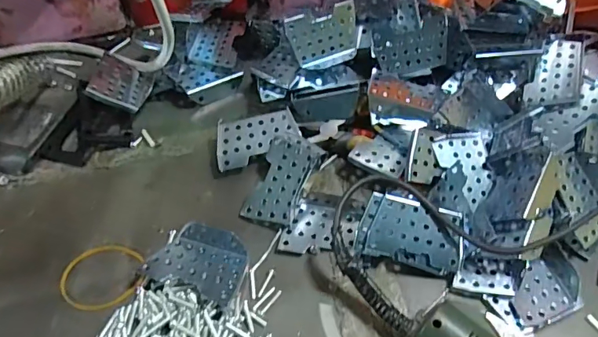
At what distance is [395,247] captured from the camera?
0.331 m

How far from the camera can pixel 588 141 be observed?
371 mm

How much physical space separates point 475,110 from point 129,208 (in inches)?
12.19

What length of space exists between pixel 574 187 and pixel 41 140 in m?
0.448

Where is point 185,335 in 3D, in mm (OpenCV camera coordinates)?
(-73, 109, 302)

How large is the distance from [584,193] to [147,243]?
0.344m

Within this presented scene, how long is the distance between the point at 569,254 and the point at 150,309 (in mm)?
318

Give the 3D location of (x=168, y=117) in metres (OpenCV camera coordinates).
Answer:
(-0.122, -0.048, 0.444)

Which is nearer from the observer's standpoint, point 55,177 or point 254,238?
point 254,238

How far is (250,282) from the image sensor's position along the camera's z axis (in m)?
0.337

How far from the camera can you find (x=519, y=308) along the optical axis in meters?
0.312

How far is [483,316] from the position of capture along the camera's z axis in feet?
0.932

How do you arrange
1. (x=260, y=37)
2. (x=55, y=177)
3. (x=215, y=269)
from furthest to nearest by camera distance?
(x=260, y=37) > (x=55, y=177) > (x=215, y=269)

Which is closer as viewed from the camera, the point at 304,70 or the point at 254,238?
the point at 254,238

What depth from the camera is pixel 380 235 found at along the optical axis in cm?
33.0

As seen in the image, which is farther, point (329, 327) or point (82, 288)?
point (82, 288)

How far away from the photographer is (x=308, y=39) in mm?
432

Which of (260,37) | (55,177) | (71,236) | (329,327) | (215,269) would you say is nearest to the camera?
(329,327)

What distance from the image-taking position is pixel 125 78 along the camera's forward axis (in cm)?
45.3

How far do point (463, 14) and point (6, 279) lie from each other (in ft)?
1.423

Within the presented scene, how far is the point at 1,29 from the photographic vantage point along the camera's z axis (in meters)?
0.489

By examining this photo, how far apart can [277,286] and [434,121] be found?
183 mm

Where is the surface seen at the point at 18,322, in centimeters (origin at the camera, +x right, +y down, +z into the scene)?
(-19.2, 10.6, 32.8)
